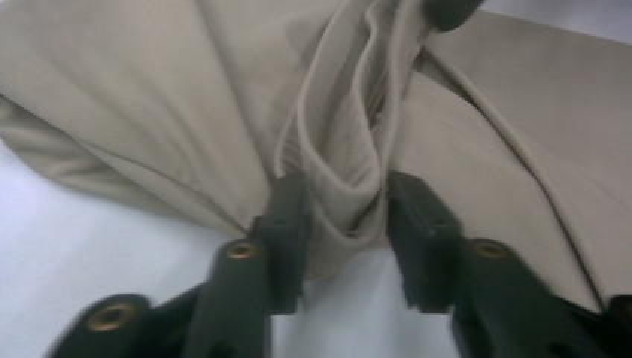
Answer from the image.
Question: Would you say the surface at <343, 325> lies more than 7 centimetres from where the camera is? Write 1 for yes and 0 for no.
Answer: 1

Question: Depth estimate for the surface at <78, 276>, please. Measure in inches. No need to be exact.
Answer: 5

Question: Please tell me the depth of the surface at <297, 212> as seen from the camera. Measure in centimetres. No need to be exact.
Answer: 8

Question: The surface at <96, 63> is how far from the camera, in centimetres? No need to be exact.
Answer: 16

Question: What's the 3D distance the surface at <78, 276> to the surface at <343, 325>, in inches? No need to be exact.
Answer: 4

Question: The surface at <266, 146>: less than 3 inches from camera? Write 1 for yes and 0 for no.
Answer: 0

